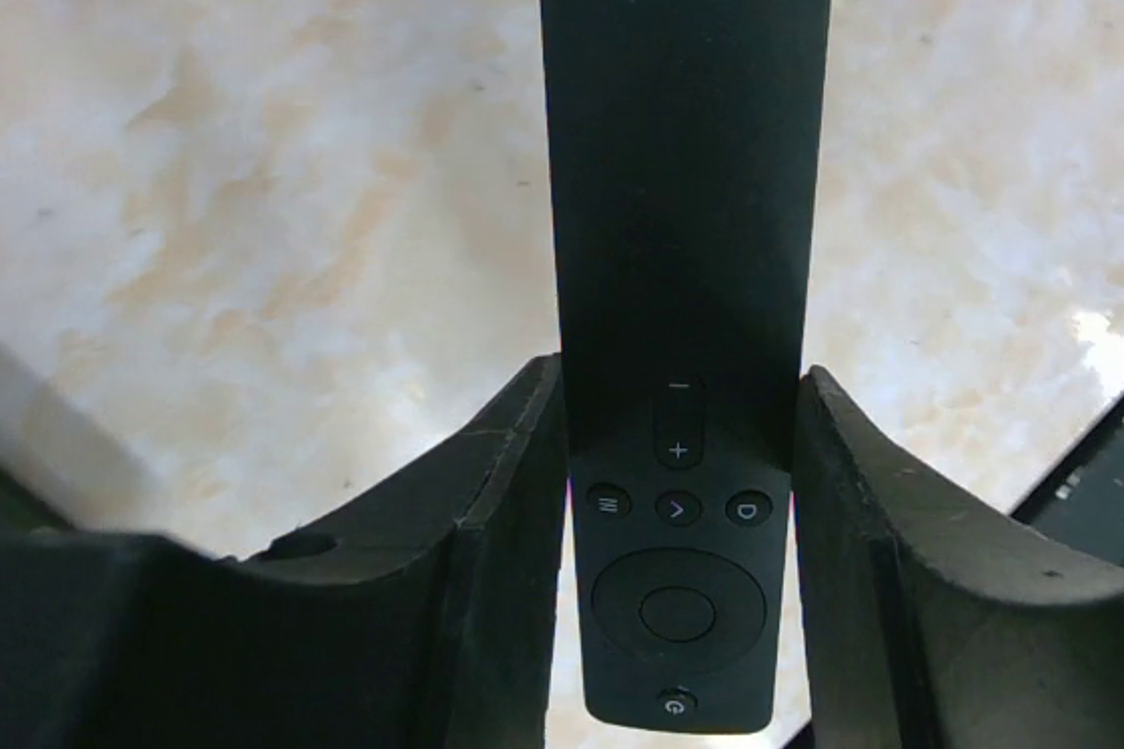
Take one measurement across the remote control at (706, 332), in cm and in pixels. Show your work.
Physical span: about 3.6 cm
Edges: (562, 332), (802, 332)
Apparent span = 802 - 562 = 240 px
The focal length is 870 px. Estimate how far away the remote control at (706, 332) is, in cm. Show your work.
Distance from the camera = focal length * physical span / apparent span = 870 * 3.6 / 240 = 13.1 cm
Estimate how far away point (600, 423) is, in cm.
14.0
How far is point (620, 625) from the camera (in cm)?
16.0
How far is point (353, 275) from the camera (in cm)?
25.0
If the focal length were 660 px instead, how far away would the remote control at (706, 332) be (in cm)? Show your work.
Distance from the camera = focal length * physical span / apparent span = 660 * 3.6 / 240 = 9.9 cm
